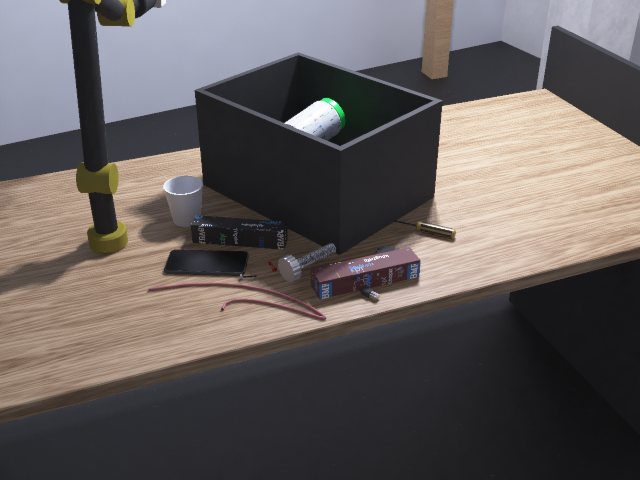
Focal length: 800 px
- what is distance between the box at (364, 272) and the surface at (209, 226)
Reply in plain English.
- Approximately 1.1 ft.
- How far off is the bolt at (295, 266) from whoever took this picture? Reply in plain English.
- The depth is 4.7 ft.
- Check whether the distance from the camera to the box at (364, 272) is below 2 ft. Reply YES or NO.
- NO
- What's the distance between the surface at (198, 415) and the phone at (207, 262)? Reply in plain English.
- 2.7 ft or so.
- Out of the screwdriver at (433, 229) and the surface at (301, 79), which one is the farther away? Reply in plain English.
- The surface at (301, 79) lies farther out.
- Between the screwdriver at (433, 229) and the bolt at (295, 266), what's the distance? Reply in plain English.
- About 1.0 ft.
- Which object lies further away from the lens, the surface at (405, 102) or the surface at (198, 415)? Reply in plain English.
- The surface at (198, 415) sits farther back.
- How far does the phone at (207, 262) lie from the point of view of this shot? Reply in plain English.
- That's 4.9 ft.
